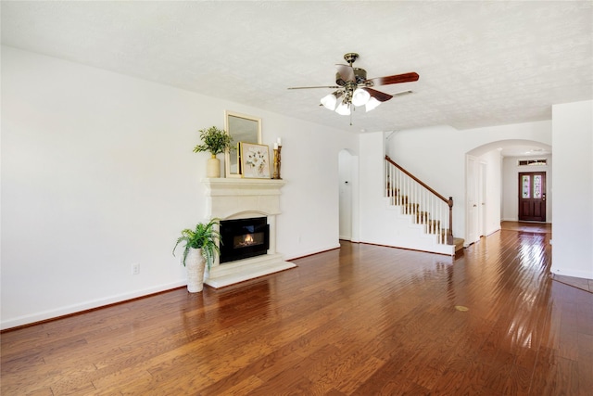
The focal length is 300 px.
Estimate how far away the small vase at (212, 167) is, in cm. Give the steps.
Edge pixels: (213, 155), (213, 178)
Physical size ≈ 32.2 cm
Apparent size = 178 − 155 = 23 px
Depth = focal length × physical size / apparent size = 300 × 32.2 / 23 = 420.0 cm
